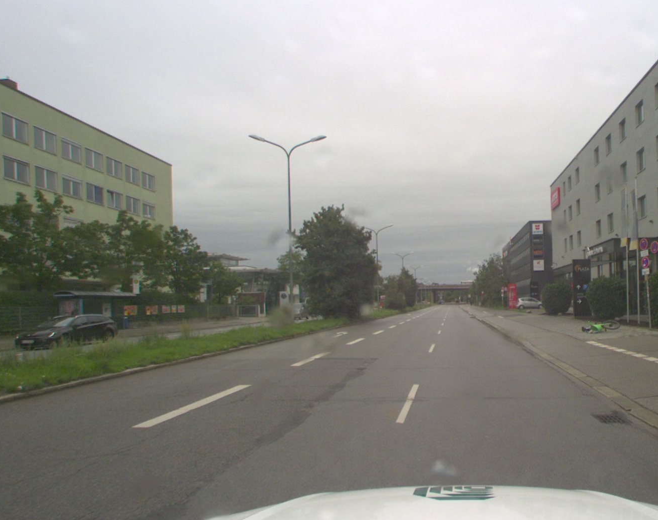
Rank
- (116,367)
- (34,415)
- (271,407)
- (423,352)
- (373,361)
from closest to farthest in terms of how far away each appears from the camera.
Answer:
(271,407) → (34,415) → (116,367) → (373,361) → (423,352)

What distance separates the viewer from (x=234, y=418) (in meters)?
6.97

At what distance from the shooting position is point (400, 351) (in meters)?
14.7

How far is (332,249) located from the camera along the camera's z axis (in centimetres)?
3419

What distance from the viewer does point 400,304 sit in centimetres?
6847

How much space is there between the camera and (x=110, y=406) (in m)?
8.35

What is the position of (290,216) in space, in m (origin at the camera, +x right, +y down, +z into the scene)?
(-1.69, -2.24, 27.69)

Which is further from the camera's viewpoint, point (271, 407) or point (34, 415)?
point (34, 415)

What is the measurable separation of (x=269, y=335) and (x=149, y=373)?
8510mm

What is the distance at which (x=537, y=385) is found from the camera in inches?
310

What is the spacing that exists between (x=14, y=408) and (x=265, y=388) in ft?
11.7

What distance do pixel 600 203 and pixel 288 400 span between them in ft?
126

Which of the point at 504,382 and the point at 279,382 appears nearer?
the point at 504,382

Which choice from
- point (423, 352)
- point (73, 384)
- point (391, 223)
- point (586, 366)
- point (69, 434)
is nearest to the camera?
point (69, 434)

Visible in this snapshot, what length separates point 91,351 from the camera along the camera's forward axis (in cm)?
1344

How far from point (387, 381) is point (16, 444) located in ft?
17.5

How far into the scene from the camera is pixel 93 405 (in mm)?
8423

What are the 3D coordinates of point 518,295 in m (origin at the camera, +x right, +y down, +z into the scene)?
(28.53, 5.10, 68.36)

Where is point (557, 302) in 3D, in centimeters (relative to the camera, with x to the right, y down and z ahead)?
(1807, 323, 3534)

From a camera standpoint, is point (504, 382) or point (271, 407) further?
point (504, 382)

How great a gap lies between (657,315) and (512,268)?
55932 millimetres

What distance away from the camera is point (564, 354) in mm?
11532

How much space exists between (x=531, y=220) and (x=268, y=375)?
203 feet
